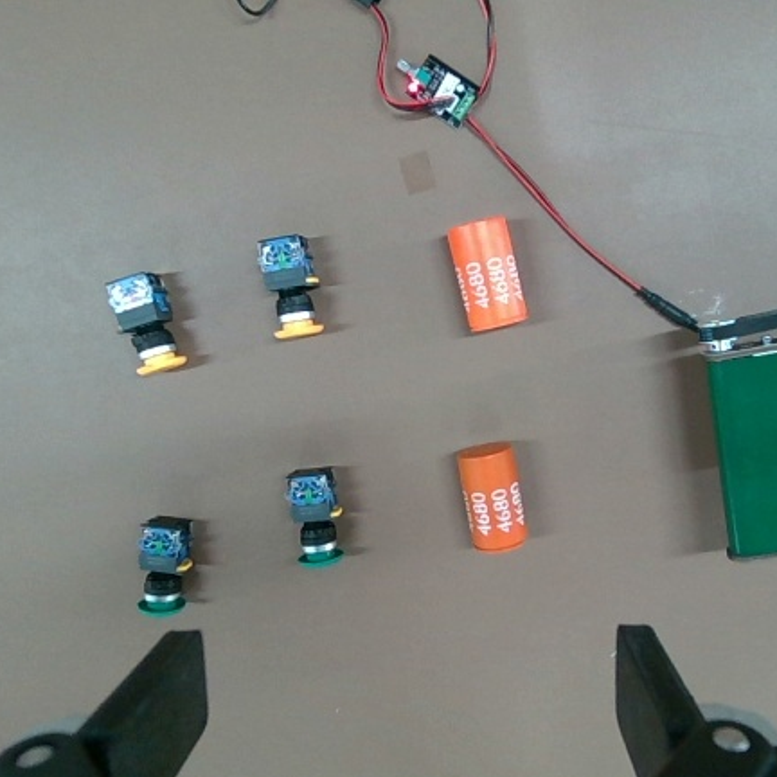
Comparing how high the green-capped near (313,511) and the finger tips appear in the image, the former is higher.
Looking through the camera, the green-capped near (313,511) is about 56 cm away.
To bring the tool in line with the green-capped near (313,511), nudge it left.
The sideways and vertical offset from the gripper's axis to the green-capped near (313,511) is 11 cm to the left and 8 cm down.
